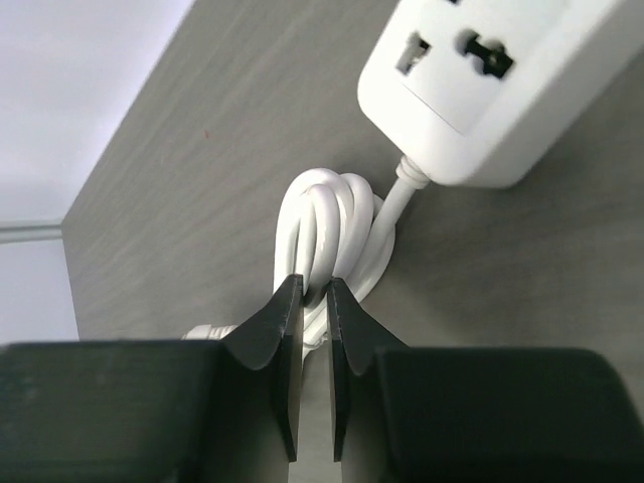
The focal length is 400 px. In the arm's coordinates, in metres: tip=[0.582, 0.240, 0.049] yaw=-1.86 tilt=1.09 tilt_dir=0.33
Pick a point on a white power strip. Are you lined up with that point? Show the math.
White power strip: at (473, 85)
Going straight down, the gripper lands at: (316, 288)
Offset right in the image: about 0.064 m
Offset up in the image: about 0.060 m
Image right, in the arm's axes = (cos(yaw), sin(yaw)) = (cos(-1.86), sin(-1.86)) = (-0.285, -0.958)
Image up, in the arm's axes = (-sin(yaw), cos(yaw)) = (0.958, -0.285)
Move = offset right * image right + offset up * image up = 0.064 * (-0.285, -0.958) + 0.060 * (0.958, -0.285) = (0.039, -0.078) m
New position = tip + move = (0.582, 0.240) + (0.039, -0.078) = (0.621, 0.162) m
Distance to move = sqrt(0.039^2 + (-0.078)^2) = 0.087 m
Lined up (within 0.02 m)? 0.087 >= 0.02, so no
